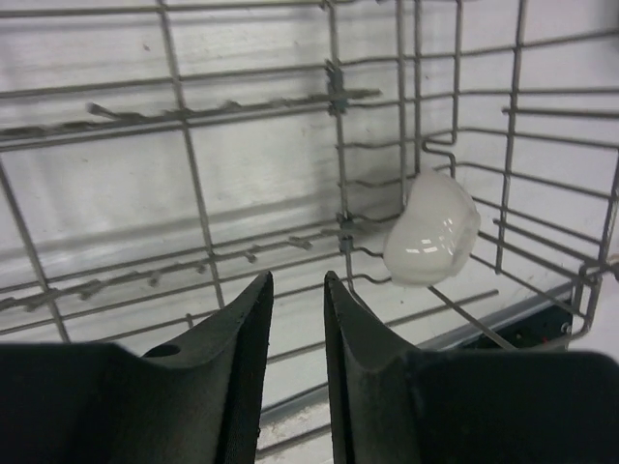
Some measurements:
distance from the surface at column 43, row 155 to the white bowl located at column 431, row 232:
0.268m
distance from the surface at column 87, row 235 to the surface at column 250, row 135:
0.142m
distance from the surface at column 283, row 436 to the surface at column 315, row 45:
0.378m
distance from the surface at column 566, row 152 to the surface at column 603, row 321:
0.291m
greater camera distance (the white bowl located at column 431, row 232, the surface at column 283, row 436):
The surface at column 283, row 436
